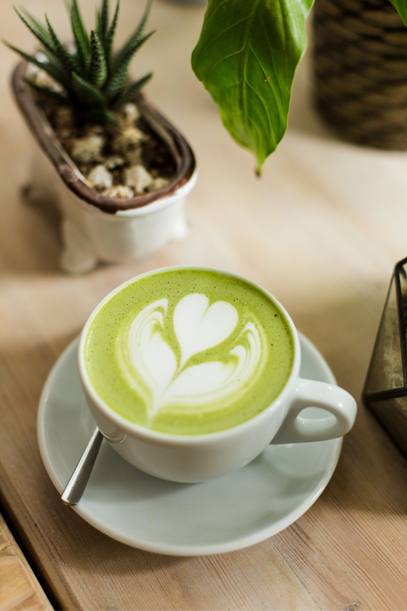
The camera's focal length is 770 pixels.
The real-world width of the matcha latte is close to 0.099 m.
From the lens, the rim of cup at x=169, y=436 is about 0.333 m away.
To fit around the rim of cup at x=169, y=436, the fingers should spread 0.096 m.
